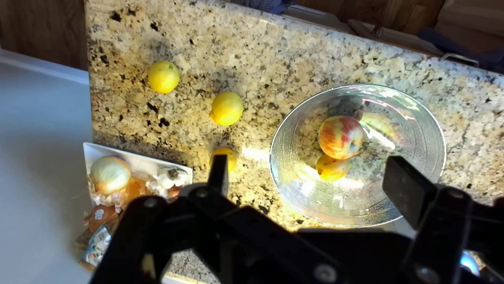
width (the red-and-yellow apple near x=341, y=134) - 3 inches
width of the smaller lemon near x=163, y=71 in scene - 2 inches
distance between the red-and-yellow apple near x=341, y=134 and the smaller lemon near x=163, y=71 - 14 inches
